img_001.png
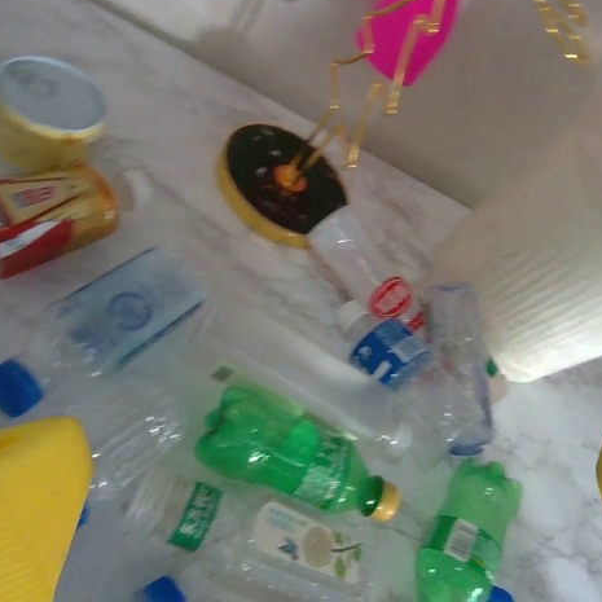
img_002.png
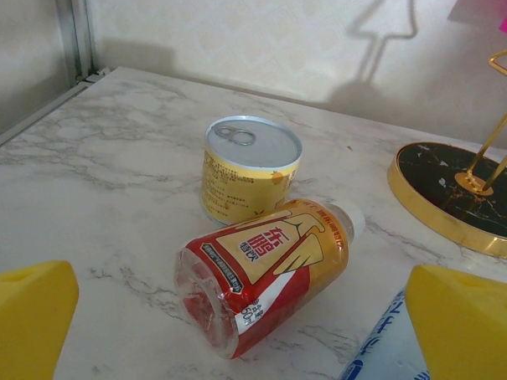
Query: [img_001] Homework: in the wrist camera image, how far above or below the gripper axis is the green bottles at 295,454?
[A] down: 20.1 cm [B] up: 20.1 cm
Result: [A] down: 20.1 cm
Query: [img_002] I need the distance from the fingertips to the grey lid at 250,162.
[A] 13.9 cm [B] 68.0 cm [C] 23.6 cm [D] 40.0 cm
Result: [A] 13.9 cm
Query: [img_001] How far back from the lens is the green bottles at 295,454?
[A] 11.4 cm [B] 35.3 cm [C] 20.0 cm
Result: [B] 35.3 cm
